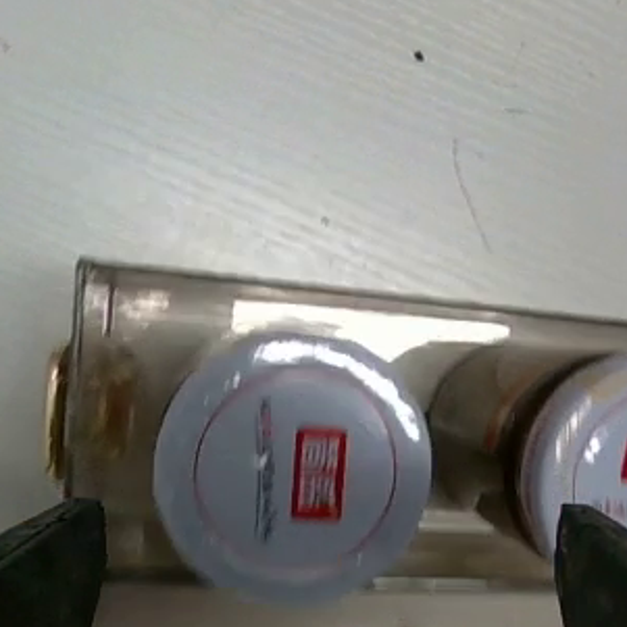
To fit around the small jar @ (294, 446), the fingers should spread 0.061 m.
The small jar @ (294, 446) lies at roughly 0.178 m from the camera.
